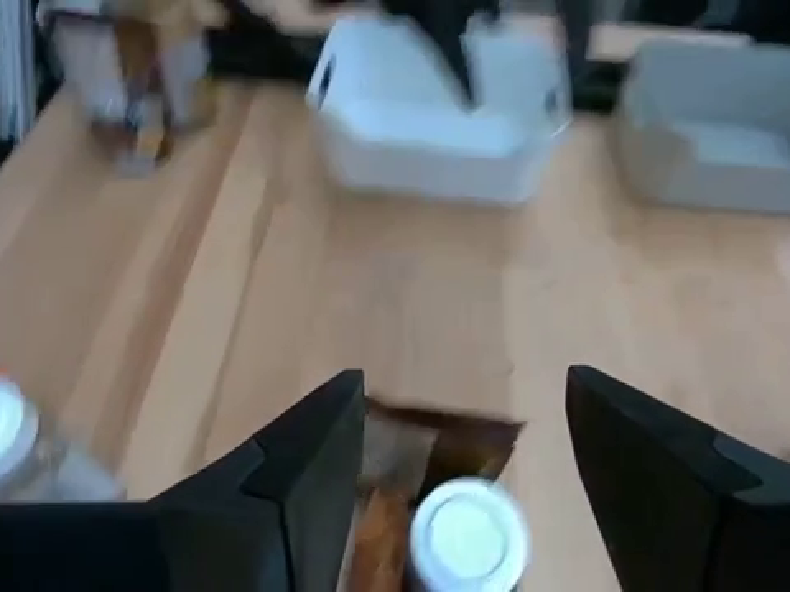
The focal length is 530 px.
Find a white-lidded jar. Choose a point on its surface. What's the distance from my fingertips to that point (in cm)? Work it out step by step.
Where the fingertips would meet: pixel (462, 390), depth: about 10.9 cm
White-lidded jar: pixel (468, 535), depth: about 20.0 cm
Forward = object depth - fingertip depth = 20.0 - 10.9 = 9.1 cm
Right of the fingertips: about 1.1 cm
Down from the fingertips: about 7.0 cm
Straight-line distance = sqrt(forward^2 + right^2 + down^2) = sqrt(9.1^2 + 1.1^2 + 7.0^2) = 11.5 cm
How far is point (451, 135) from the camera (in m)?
0.50
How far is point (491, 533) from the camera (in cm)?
20.0
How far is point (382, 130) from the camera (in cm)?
49.6
